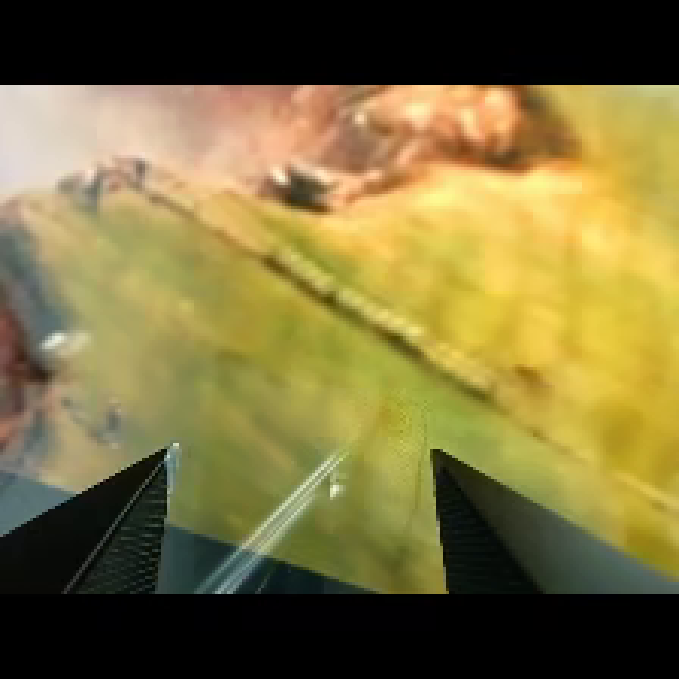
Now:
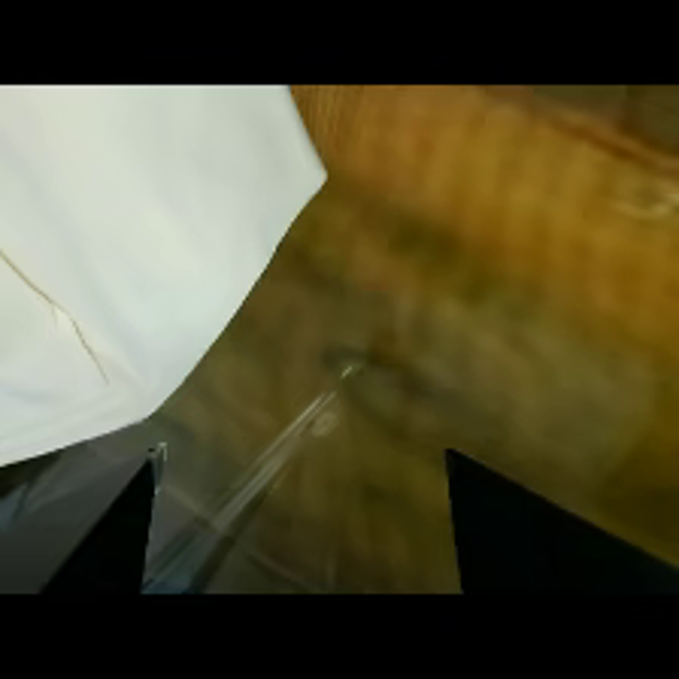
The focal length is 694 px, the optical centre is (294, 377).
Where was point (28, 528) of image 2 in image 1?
on the gripper
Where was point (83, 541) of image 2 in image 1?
on the gripper
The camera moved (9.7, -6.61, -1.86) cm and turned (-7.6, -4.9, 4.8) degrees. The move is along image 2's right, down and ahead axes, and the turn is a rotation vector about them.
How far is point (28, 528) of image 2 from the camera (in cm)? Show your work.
Same point in image 1: it moves with the camera, so can't triangulate
Depth by eye ≈ 14.3 cm
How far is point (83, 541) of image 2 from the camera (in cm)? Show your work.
Same point in image 1: it moves with the camera, so can't triangulate
Depth by eye ≈ 14.5 cm
